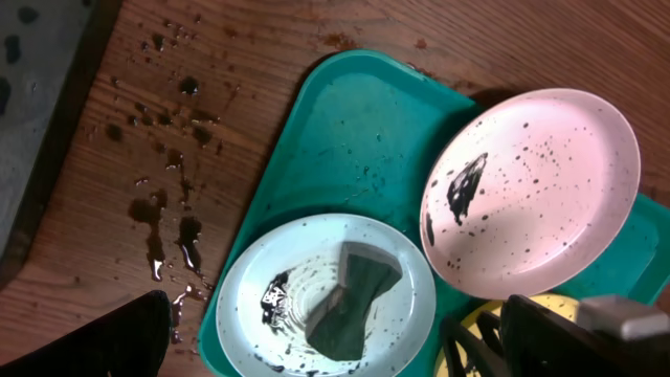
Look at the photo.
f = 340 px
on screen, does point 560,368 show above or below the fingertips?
below
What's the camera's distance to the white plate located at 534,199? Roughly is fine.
roughly 12 inches
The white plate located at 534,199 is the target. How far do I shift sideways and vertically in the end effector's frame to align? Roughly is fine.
right 7 inches and down 3 inches
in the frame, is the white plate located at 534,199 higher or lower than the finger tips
higher
